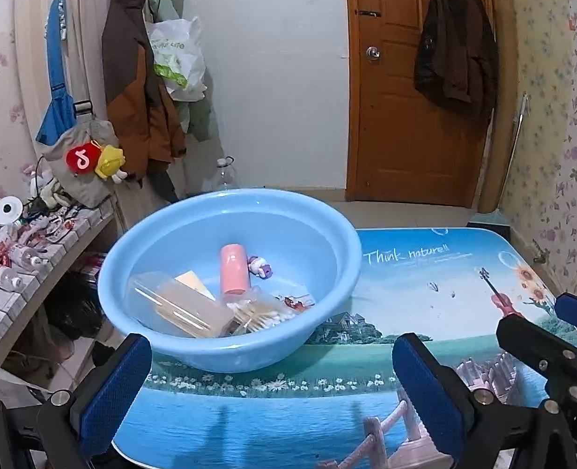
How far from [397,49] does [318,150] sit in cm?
75.5

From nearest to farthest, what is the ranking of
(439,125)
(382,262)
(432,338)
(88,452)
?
1. (88,452)
2. (432,338)
3. (382,262)
4. (439,125)

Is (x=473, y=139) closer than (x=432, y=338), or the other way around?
(x=432, y=338)

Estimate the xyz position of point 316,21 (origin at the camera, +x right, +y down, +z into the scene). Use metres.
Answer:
(0.163, -1.104, 1.189)

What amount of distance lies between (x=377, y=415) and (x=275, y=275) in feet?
0.720

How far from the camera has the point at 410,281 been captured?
35.7 cm

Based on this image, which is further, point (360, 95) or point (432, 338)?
point (360, 95)

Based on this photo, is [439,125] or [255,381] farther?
[439,125]

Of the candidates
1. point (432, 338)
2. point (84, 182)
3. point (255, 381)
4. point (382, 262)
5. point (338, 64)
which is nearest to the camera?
point (255, 381)

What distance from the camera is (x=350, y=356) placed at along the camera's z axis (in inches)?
10.41

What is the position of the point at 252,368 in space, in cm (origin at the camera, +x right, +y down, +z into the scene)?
(-3.0, 11.4, 22.5)

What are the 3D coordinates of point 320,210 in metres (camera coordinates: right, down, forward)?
(0.037, -0.028, 0.329)

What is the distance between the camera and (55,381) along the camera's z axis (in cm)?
64.8

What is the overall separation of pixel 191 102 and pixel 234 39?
0.460m

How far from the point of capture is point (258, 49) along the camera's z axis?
1.290 m

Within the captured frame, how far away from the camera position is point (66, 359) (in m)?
0.727

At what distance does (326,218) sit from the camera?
1.045ft

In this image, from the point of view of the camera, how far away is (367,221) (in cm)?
155.5

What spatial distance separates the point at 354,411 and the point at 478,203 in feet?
6.125

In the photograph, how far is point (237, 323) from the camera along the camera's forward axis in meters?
0.258

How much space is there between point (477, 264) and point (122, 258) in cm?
48.9

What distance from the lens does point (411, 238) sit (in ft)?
1.468

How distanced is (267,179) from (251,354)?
158.1 cm
